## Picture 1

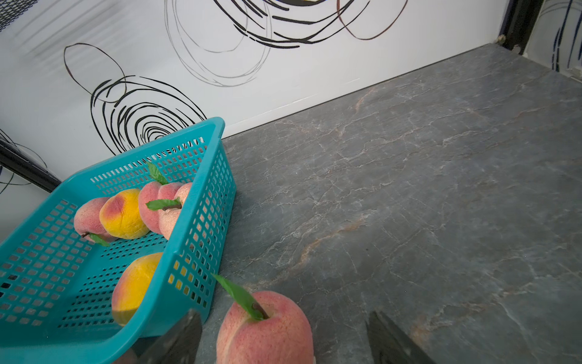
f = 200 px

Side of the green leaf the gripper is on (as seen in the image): right
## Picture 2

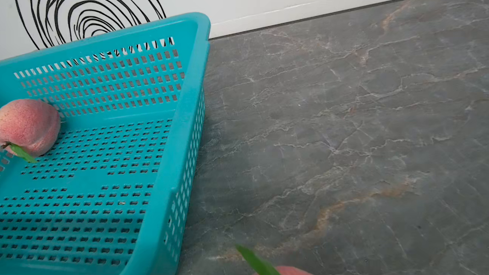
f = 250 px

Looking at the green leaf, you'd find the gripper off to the right in this shot.
